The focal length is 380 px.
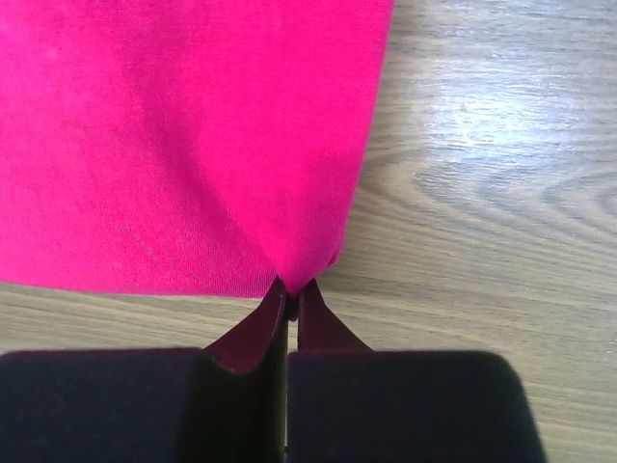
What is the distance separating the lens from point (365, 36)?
9.9 centimetres

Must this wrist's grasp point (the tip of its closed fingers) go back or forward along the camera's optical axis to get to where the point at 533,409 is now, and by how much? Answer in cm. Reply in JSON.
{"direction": "forward", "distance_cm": 2.7}

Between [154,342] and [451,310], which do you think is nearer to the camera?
[451,310]

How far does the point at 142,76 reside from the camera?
111 mm

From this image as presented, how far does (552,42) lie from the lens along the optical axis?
0.311 feet

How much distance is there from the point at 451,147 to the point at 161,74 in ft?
0.292

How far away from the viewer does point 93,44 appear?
0.352ft

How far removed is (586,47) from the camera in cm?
9.4

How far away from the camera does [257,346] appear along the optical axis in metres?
0.082

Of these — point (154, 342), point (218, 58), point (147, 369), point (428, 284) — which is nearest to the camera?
point (147, 369)

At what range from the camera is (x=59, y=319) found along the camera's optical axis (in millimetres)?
192

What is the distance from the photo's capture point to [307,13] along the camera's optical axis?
9.8 centimetres

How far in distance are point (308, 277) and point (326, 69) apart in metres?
0.071

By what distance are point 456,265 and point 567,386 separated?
86 millimetres

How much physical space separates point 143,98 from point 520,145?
0.114 meters

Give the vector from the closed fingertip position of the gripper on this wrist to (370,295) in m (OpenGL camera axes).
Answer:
(0.030, -0.005, -0.002)

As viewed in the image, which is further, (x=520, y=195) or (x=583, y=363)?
(x=583, y=363)

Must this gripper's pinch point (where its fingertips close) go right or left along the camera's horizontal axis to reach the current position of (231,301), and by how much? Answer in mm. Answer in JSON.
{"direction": "left", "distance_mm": 28}

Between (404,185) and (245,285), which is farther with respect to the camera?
(245,285)

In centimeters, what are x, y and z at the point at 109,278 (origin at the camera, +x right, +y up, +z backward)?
(-8.3, -1.8, -15.5)

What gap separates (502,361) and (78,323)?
8.28 inches

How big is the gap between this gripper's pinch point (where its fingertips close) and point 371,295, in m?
0.031

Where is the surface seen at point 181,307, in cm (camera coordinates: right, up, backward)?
(-5.9, -3.3, -17.2)

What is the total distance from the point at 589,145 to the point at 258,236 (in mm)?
107

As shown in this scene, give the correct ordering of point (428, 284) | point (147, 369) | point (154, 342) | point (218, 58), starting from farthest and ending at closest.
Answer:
1. point (154, 342)
2. point (428, 284)
3. point (218, 58)
4. point (147, 369)

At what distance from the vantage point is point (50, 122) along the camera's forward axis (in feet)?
0.399

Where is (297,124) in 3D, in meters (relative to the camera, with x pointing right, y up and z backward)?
(-0.004, 0.033, -0.114)
